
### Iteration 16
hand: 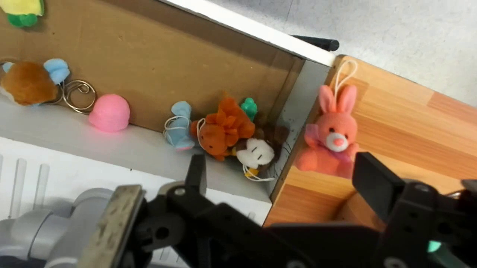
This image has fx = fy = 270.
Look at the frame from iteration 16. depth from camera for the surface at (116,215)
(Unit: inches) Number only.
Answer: 3.5
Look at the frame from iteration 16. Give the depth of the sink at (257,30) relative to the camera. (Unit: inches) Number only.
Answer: 9.9

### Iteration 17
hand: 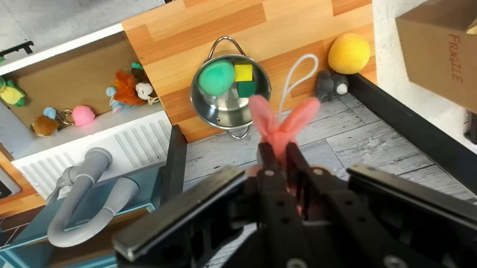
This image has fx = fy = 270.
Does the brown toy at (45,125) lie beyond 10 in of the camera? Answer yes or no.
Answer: yes
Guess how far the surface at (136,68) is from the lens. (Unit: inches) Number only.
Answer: 21.1
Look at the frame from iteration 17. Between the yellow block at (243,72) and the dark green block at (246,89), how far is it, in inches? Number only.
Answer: 1.2
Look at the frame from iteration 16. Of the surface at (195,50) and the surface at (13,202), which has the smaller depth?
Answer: surface at (13,202)
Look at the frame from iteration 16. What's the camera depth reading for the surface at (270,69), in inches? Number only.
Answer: 12.7
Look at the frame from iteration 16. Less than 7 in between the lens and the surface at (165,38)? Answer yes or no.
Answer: no
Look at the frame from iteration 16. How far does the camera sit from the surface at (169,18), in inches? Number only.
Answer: 11.5
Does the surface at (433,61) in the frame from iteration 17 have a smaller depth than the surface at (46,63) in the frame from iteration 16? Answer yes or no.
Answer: no
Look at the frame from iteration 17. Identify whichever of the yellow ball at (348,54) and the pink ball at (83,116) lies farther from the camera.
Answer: pink ball
